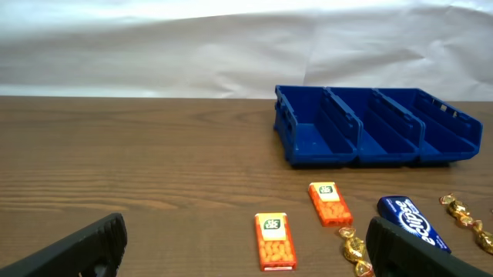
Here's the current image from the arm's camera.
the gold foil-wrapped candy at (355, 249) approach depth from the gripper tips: 4.9in.
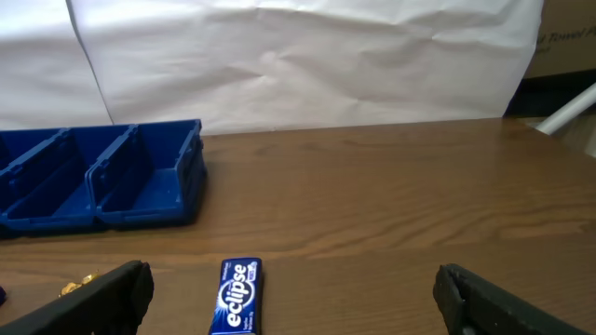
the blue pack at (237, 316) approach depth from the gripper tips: 3.4in.
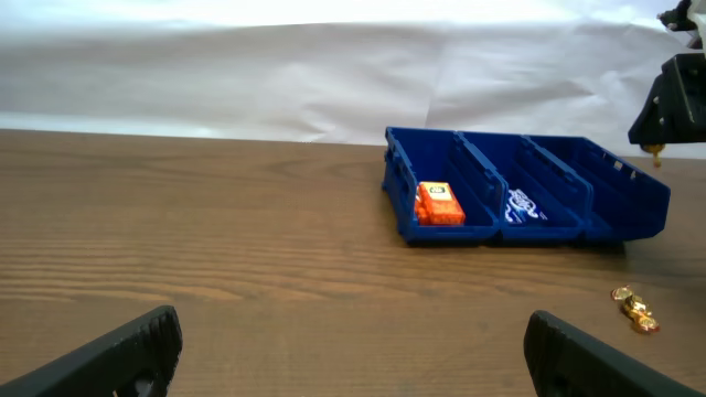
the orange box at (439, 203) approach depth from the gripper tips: 11.2in.
